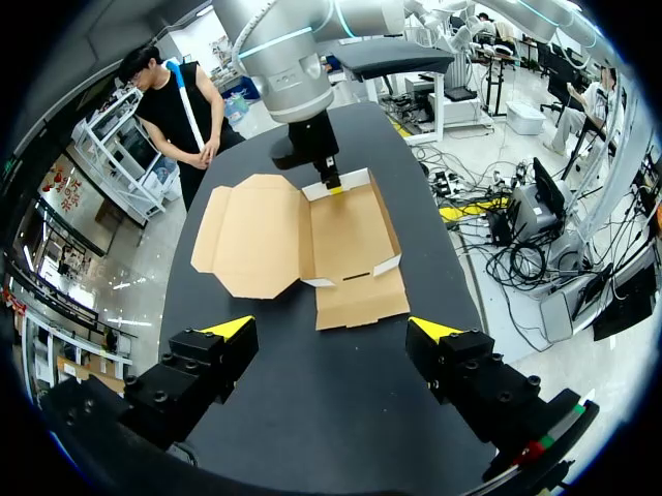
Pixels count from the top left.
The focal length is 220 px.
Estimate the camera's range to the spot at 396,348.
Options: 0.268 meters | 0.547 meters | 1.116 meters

0.268 meters

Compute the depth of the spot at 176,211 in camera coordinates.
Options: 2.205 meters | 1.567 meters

2.205 meters

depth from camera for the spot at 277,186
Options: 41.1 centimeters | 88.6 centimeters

41.1 centimeters

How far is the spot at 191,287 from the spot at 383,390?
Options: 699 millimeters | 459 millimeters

459 millimeters

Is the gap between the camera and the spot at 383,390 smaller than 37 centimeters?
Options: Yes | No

Yes

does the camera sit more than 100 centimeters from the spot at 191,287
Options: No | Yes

No

